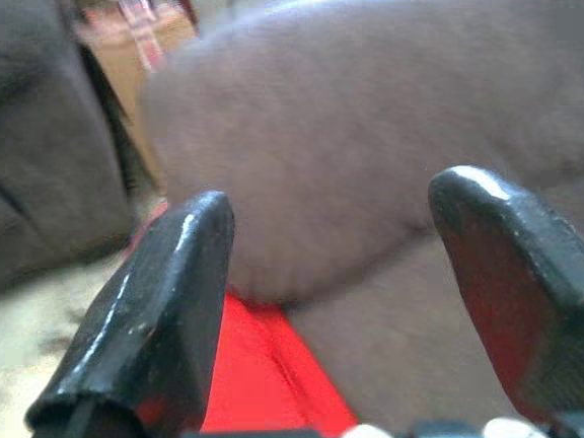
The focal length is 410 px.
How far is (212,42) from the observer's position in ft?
1.06

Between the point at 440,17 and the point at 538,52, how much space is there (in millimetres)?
79

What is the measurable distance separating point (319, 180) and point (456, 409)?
0.15 meters

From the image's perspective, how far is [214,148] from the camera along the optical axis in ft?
0.91

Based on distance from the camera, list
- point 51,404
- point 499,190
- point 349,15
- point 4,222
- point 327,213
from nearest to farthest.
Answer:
1. point 51,404
2. point 499,190
3. point 327,213
4. point 349,15
5. point 4,222

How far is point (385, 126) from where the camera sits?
0.906 feet

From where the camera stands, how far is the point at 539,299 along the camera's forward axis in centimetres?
6.1

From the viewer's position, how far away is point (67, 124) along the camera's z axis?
77.6 cm

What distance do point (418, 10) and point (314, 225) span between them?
0.624 feet

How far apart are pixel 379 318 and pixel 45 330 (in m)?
0.87

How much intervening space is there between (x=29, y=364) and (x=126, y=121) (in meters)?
0.56

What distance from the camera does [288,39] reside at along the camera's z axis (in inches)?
11.92

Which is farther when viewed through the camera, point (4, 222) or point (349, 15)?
point (4, 222)

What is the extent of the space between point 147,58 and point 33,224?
16.99 inches

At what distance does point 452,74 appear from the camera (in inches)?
11.43

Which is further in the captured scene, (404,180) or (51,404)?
(404,180)

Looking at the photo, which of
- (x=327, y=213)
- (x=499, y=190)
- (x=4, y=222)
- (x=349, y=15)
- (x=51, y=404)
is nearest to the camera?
(x=51, y=404)

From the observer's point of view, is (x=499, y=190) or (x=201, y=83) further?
(x=201, y=83)

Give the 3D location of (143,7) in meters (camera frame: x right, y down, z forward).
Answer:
(-0.327, -0.465, 0.887)

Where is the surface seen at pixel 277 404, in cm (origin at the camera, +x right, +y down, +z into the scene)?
(-0.8, 10.4, 22.9)

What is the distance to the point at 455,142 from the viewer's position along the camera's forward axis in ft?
0.93

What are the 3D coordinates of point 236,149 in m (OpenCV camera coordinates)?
(-0.037, -0.047, 0.273)

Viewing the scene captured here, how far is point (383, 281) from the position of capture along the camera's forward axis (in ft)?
0.94
